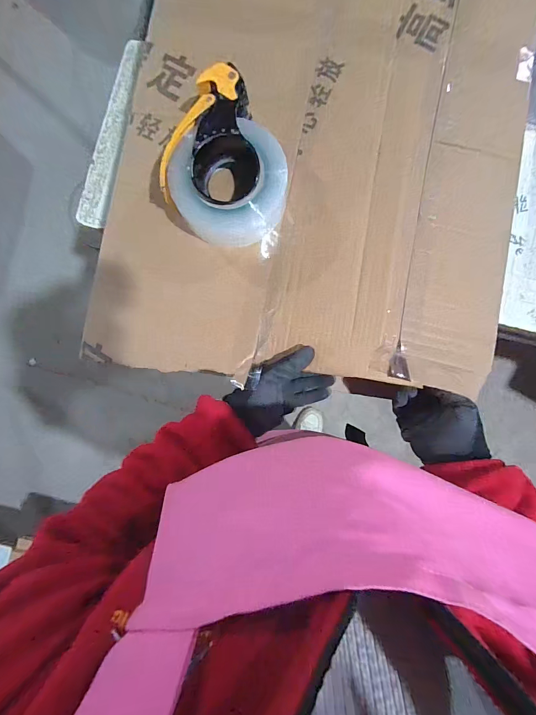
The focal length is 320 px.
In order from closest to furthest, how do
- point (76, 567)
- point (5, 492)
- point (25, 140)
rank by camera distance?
point (76, 567) → point (5, 492) → point (25, 140)

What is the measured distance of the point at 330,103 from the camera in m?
0.418

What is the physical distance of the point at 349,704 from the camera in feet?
0.425

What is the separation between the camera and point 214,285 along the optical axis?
402mm

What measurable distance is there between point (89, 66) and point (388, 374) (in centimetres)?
227.0

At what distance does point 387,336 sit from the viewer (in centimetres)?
37.6

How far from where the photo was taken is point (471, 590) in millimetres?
138

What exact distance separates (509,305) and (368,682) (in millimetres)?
643

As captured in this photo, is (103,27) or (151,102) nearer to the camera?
(151,102)

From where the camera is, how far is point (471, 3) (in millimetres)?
423

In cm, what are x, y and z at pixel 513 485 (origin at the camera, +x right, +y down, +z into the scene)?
(23.2, 12.1, 30.0)

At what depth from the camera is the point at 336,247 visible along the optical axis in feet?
1.313

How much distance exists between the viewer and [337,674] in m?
0.137

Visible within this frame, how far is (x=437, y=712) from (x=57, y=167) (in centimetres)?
225.1

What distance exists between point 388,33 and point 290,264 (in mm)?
344

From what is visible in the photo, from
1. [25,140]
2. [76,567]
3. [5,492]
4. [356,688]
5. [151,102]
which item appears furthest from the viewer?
[25,140]

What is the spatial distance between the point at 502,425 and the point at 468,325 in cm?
122.9

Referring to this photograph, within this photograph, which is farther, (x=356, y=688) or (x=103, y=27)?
(x=103, y=27)

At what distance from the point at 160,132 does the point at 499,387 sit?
1465 millimetres

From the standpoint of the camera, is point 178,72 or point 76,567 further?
point 178,72

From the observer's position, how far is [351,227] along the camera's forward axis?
40.3 centimetres

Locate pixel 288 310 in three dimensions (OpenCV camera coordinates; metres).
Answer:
(0.025, -0.058, 0.388)

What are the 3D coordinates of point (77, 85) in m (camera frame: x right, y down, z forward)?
(-0.985, -1.408, 1.639)
